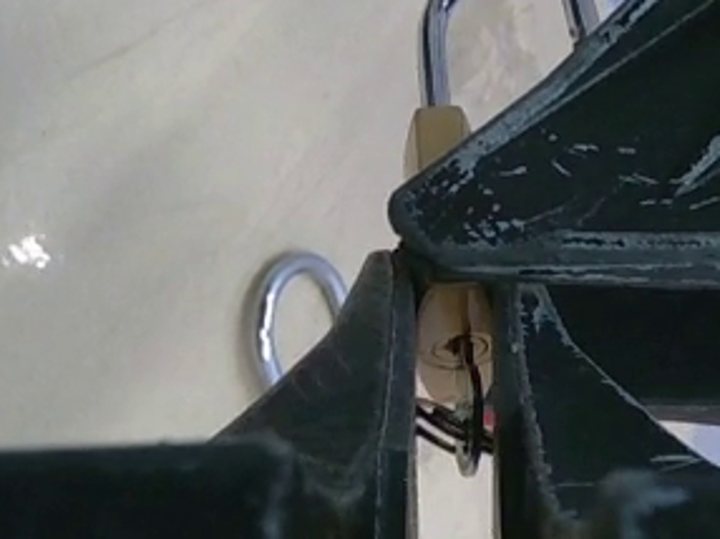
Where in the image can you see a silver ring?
(285, 298)

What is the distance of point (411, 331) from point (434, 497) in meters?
0.357

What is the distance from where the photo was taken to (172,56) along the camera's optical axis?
32.7cm

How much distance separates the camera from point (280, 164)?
37.0cm

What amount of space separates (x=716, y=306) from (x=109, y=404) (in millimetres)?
209

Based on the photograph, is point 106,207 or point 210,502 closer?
point 210,502

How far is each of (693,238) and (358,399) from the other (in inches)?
2.04

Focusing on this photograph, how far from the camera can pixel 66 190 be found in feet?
0.985

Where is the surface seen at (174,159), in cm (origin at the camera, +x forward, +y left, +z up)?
(33.1, 6.0, 3.6)

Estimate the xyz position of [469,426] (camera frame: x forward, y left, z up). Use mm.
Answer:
(127, -14, -20)

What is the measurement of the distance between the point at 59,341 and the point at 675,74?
8.64 inches

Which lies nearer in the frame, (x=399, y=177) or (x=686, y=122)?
(x=686, y=122)

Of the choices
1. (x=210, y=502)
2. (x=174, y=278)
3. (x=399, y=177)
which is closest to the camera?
(x=210, y=502)

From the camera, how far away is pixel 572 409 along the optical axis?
0.291 ft

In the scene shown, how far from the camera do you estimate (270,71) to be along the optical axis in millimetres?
363

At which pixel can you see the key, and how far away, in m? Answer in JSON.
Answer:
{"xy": [454, 351], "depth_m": 0.127}

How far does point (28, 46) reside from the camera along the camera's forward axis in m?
0.287

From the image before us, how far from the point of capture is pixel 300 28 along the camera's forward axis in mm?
376

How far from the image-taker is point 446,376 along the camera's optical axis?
0.127 m
